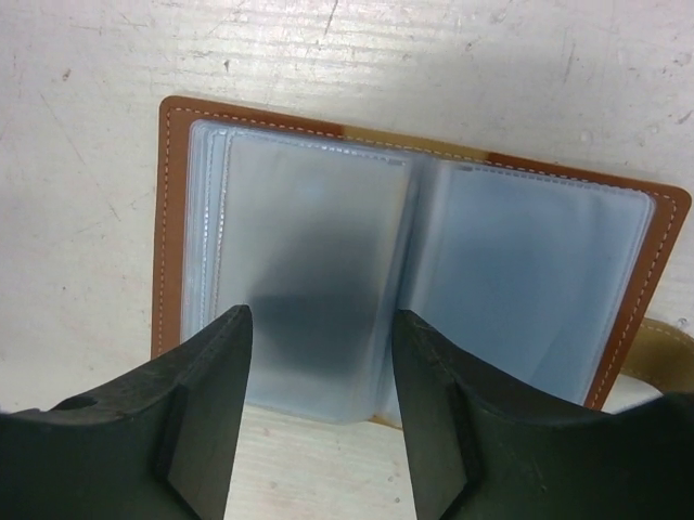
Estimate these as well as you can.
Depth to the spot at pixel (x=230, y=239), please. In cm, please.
15.1 centimetres
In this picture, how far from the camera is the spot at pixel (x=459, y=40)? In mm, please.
134 millimetres
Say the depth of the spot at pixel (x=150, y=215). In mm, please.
162 millimetres
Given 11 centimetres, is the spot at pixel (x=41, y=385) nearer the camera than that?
no
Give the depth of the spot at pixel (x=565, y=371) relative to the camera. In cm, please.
15.0 centimetres
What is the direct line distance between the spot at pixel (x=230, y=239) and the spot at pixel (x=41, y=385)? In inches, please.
4.6 inches
